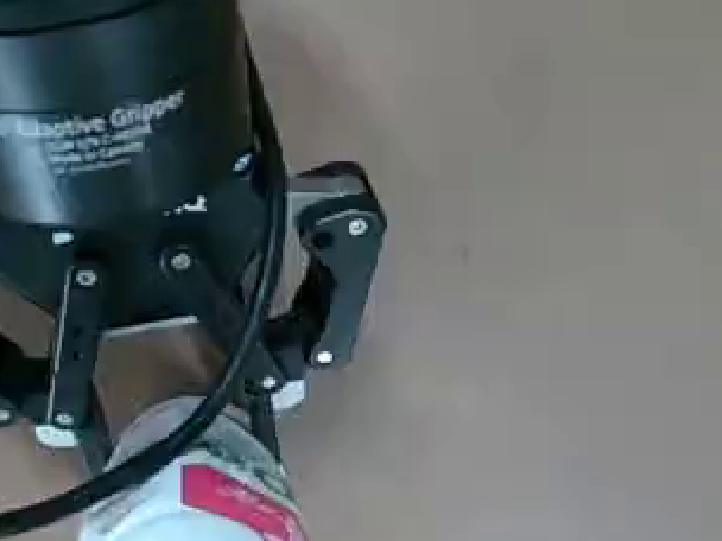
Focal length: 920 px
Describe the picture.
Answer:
A black robotic gripper with a cable hanging across it is at a whitish container with a red label, above a plain brownish-grey surface.
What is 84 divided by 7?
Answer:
84 divided by 7 is 12.
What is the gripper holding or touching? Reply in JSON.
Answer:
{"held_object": "whitish rounded container with a red label"}
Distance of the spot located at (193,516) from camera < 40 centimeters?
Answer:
yes
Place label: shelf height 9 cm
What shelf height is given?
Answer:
The shelf height given is 9 cm.
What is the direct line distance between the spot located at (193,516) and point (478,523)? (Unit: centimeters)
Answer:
about 20.5 centimeters
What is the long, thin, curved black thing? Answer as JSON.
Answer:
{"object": "cable"}
